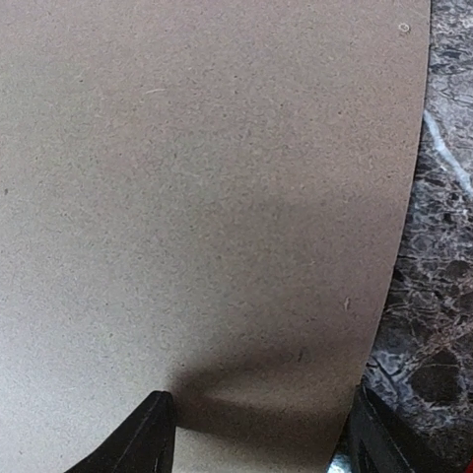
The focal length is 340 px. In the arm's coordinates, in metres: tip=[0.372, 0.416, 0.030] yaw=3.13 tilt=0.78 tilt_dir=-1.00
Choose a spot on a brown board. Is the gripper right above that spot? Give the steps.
Brown board: at (182, 172)
Where the gripper would land: (265, 406)
Offset right in the picture ≈ -0.020 m
Offset up in the picture ≈ 0.073 m
Picture right, in the arm's axes = (cos(yaw), sin(yaw)) = (cos(3.13), sin(3.13)) = (-1.000, 0.012)
Picture up, in the arm's axes = (-sin(yaw), cos(yaw)) = (-0.012, -1.000)
Move = offset right × picture right + offset up × picture up = -0.020 × (-1.000, 0.012) + 0.073 × (-0.012, -1.000) = (0.019, -0.073) m
Target = tip + move = (0.372, 0.416) + (0.019, -0.073) = (0.391, 0.343) m
Distance to move = √(0.019² + (-0.073)²) = 0.075 m
Lined up (within 0.02 m)? 0.075 ≥ 0.02, so no
